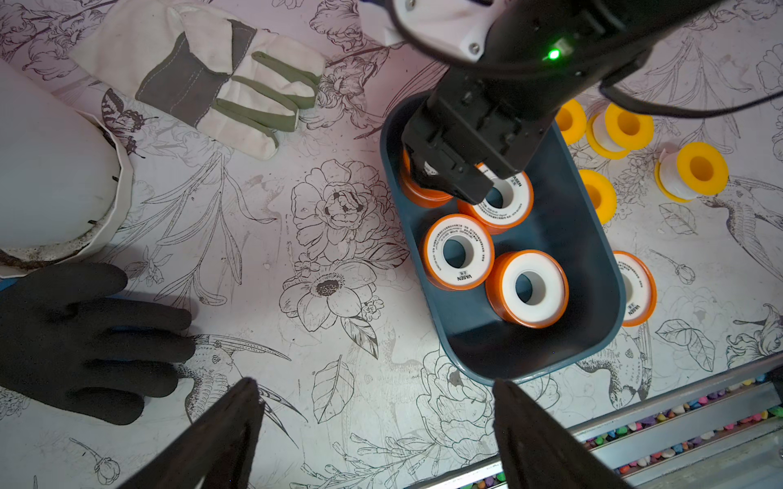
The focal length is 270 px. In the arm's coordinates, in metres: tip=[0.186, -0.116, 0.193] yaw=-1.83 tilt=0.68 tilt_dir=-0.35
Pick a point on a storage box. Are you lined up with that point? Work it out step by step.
Storage box: pixel (563, 221)
Spot straight below the gripper: (367, 334)
Gap right in the image ≈ 0.189 m
Gap up in the image ≈ 0.101 m
Image right, in the arm's axes = (cos(yaw), sin(yaw)) = (cos(-1.83), sin(-1.83)) = (-0.256, -0.967)
Image up, in the arm's axes = (-sin(yaw), cos(yaw)) = (0.967, -0.256)
Move = gap right × image right + gap up × image up = 0.189 × (-0.256, -0.967) + 0.101 × (0.967, -0.256) = (0.049, -0.209) m
Target = tip + move = (0.186, -0.116) + (0.049, -0.209) = (0.235, -0.325) m
Distance to move = √(0.049² + (-0.209)²) = 0.215 m
Lined up (within 0.02 m)? 0.215 ≥ 0.02, so no
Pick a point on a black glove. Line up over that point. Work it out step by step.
Black glove: pixel (84, 339)
Spot straight below the gripper: (367, 334)
Gap right in the image ≈ -0.247 m
Gap up in the image ≈ 0.001 m
Image right, in the arm's axes = (cos(yaw), sin(yaw)) = (cos(-1.83), sin(-1.83)) = (-0.256, -0.967)
Image up, in the arm's axes = (-sin(yaw), cos(yaw)) = (0.967, -0.256)
Move = gap right × image right + gap up × image up = -0.247 × (-0.256, -0.967) + 0.001 × (0.967, -0.256) = (0.064, 0.239) m
Target = tip + move = (0.186, -0.116) + (0.064, 0.239) = (0.250, 0.123) m
Distance to move = √(0.064² + 0.239²) = 0.247 m
Lined up before moving (within 0.02 m)? 0.247 ≥ 0.02, so no
